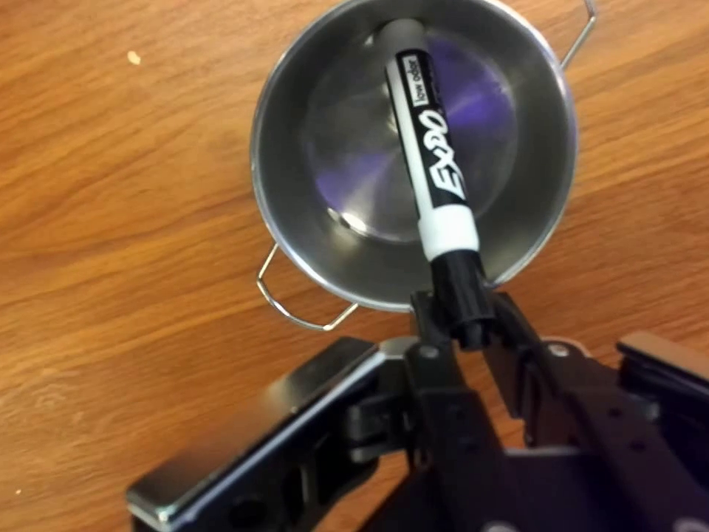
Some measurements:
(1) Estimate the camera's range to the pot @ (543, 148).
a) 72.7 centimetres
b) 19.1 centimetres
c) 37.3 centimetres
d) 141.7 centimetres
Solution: b
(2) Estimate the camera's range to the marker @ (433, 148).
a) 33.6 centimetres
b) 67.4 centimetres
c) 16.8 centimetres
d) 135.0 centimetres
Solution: c
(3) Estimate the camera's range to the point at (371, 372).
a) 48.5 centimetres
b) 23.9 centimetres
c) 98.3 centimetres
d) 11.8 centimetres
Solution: d
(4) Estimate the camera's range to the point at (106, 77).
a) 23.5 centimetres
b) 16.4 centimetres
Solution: a
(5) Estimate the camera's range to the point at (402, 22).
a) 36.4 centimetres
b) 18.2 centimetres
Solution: b
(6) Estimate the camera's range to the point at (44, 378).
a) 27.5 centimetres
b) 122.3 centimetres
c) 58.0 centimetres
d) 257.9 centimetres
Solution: a
